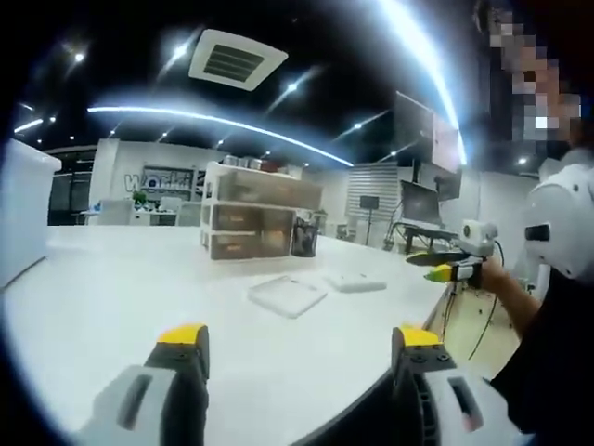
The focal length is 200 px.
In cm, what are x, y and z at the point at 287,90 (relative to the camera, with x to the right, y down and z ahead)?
(-20.3, -220.9, 237.2)

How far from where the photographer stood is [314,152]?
5.052 meters

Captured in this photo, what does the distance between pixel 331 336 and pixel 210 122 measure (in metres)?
4.528

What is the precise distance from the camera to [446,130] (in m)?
0.828

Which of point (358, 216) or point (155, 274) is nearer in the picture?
point (155, 274)

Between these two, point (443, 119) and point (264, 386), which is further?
point (443, 119)

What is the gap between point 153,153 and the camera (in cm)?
369.2

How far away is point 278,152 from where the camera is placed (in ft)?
17.243

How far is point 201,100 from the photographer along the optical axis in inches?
97.64

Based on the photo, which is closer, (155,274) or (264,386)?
(264,386)

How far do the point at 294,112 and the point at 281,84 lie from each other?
84.5 centimetres

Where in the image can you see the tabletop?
(111, 307)

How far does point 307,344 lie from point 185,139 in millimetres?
5557

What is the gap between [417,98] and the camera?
189.0 cm

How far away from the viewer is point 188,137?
3995 mm

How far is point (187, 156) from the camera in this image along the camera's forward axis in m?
4.293

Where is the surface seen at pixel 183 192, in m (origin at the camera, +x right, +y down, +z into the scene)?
(-3.056, -1.123, 4.350)

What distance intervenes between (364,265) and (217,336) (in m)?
0.499
